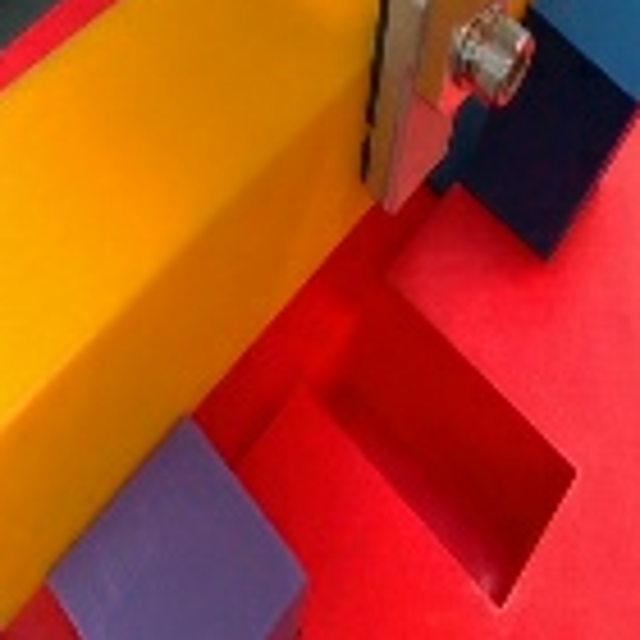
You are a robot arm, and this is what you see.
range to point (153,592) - 0.112 metres
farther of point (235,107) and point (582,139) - Point (582,139)
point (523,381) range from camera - 0.190 metres
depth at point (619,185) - 0.215 metres
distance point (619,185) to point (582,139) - 0.051 metres
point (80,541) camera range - 0.114 metres
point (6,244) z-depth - 0.095 metres
